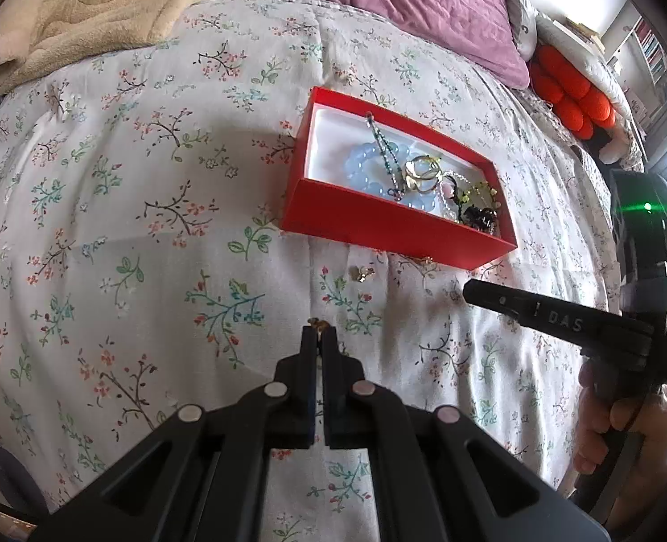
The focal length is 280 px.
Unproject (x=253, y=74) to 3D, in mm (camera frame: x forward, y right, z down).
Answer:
(229, -83, -209)

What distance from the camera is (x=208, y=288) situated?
149mm

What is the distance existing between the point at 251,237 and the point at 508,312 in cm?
17.4

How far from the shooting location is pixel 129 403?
11.2 centimetres

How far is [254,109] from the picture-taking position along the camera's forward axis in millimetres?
208

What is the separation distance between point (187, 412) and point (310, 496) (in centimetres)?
11.4

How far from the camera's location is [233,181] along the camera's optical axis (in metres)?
0.18

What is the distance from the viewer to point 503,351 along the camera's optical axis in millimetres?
212

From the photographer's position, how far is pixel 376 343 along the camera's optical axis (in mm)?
178

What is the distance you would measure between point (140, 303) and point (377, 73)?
341mm

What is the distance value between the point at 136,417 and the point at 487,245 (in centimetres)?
26.4

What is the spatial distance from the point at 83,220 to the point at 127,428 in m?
0.15

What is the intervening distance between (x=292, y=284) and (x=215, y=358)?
0.07 m

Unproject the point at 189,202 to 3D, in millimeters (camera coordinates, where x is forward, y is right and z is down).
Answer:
(164, -97, -47)

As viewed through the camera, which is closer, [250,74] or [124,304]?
[124,304]

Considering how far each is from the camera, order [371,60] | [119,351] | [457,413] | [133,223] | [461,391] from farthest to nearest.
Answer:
[371,60] → [461,391] → [133,223] → [119,351] → [457,413]

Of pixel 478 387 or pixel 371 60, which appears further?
pixel 371 60

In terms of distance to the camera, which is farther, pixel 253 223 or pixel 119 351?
pixel 253 223

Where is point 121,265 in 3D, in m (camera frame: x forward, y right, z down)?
(0.138, -0.135, -0.003)

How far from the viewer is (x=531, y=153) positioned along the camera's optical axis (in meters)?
0.37

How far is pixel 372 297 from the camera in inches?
7.46

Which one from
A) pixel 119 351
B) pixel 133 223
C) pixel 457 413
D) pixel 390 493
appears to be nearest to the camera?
pixel 390 493

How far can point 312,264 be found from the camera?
7.16 inches
